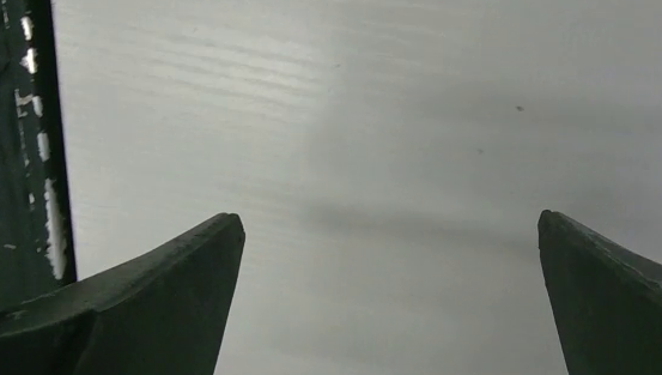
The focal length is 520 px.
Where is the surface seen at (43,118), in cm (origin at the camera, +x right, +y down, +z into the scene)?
(-11.1, -2.8, 21.5)

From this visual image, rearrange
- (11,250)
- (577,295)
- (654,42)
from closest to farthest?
(577,295) < (654,42) < (11,250)

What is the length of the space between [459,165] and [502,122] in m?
0.022

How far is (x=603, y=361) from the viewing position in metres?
0.098

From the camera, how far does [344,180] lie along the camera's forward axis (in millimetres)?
198

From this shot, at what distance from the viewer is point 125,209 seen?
0.735ft

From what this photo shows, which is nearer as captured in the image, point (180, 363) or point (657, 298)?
point (657, 298)

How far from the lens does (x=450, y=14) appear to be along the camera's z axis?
167mm

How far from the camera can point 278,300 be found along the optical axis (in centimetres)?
22.6

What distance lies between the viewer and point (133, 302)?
3.68 inches

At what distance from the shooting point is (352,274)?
213 millimetres

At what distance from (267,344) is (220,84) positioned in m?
0.115

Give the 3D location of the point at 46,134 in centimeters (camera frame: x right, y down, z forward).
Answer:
(-11.2, -2.1, 21.8)

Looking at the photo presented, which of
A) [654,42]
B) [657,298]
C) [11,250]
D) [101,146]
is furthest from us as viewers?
[11,250]

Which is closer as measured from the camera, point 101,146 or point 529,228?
point 529,228

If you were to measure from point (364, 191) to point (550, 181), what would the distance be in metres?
0.069

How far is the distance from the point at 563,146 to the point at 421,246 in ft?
0.214

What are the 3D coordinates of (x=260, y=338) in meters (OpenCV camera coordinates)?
(-0.030, 0.066, 0.236)

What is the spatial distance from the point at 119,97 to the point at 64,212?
2.37 inches

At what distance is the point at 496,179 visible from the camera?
18.5 cm

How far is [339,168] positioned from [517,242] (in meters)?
0.074

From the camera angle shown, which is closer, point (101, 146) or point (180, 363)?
point (180, 363)

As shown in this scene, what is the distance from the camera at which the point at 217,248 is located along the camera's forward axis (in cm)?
13.4
